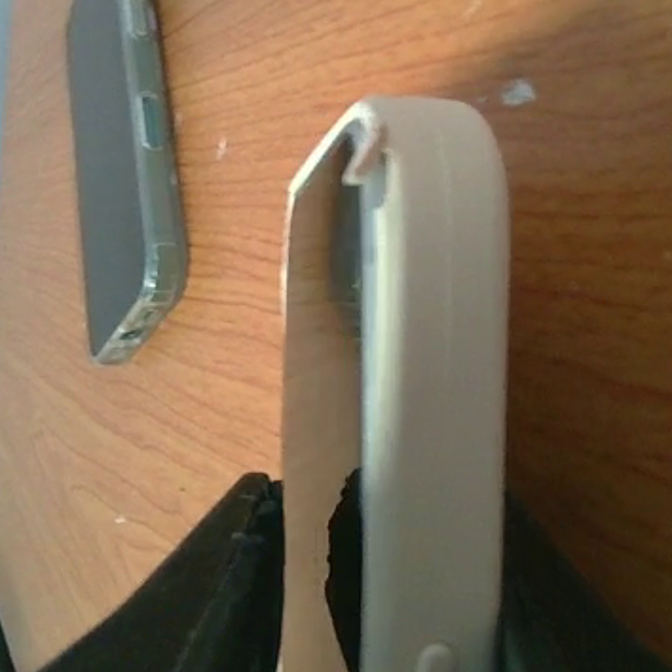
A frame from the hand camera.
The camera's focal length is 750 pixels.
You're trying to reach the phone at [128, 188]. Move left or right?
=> left
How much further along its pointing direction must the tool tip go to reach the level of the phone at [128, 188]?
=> 5.1in
